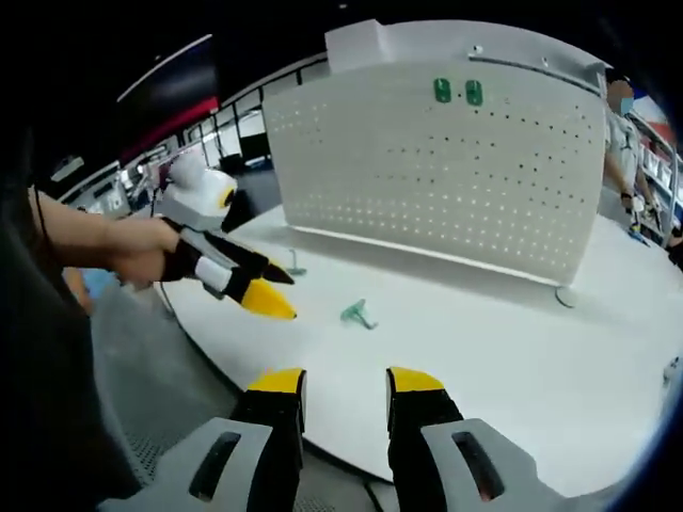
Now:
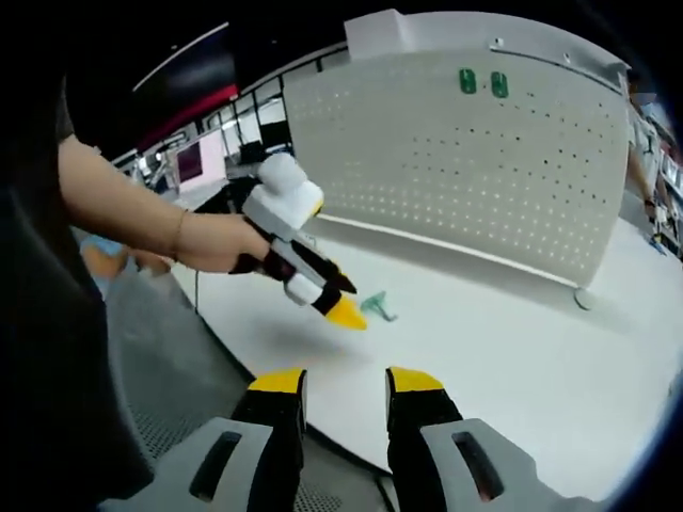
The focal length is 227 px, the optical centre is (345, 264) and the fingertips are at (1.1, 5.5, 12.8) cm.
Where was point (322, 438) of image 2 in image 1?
[311, 447]
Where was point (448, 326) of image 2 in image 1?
[429, 331]
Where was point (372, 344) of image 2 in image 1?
[356, 351]
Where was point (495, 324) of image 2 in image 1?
[476, 326]
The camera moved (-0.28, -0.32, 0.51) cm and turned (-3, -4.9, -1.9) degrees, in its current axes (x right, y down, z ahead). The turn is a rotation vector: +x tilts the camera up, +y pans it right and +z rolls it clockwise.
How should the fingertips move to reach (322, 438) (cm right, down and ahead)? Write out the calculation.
Same point in image 1: (311, 447)
Lens distortion: too large to triangulate
Depth by eye ≈ 18.1 cm
Right of the camera ≈ -2.3 cm
Down from the camera ≈ 18.0 cm
From the fingertips = (right, down, depth) - fingertips = (-2.3, 18.0, 18.1) - (1.1, 5.5, 12.8) = (-3.4, 12.5, 5.3) cm
If I closed now, would that point be between the fingertips? no
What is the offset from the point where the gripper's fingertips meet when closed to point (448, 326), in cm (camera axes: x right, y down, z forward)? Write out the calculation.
Same point in image 1: (429, 331)
Lens distortion: small
Corrected for the turn = (429, 331) rotated by (3, 4.9, 1.9) degrees = (448, 324)
Shift in y = 324 - 326 = -2 px, too small to triangulate
Depth by eye ≈ 27.3 cm
Right of the camera ≈ 13.8 cm
Down from the camera ≈ 8.4 cm
From the fingertips = (right, down, depth) - fingertips = (13.8, 8.4, 27.3) - (1.1, 5.5, 12.8) = (12.7, 2.9, 14.5) cm
If I closed now, would that point be between the fingertips? no
